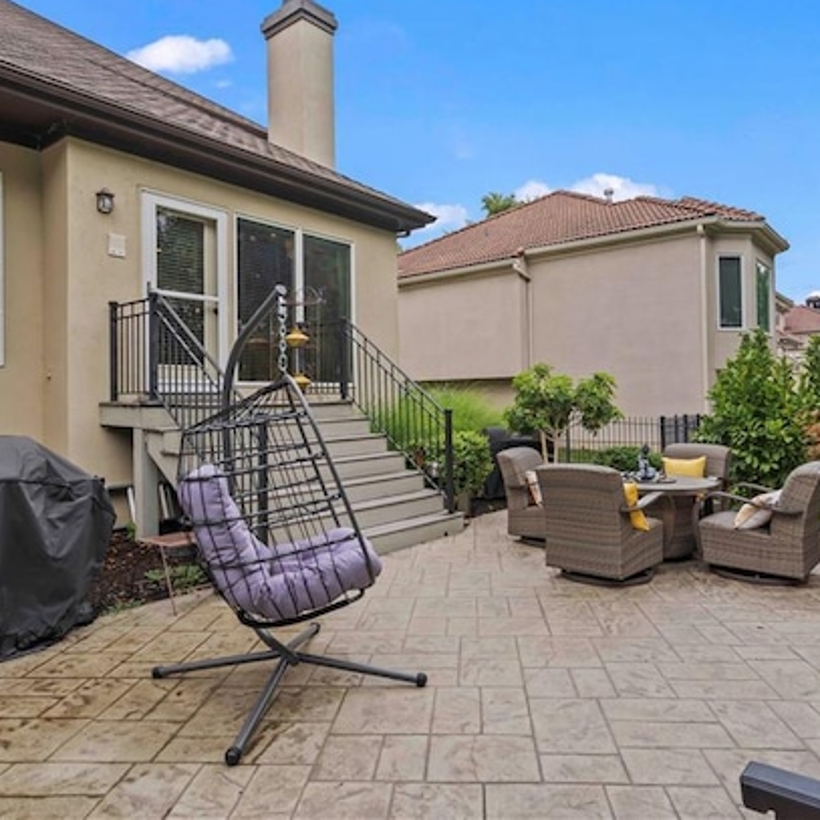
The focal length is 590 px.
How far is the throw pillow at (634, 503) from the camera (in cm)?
468.9
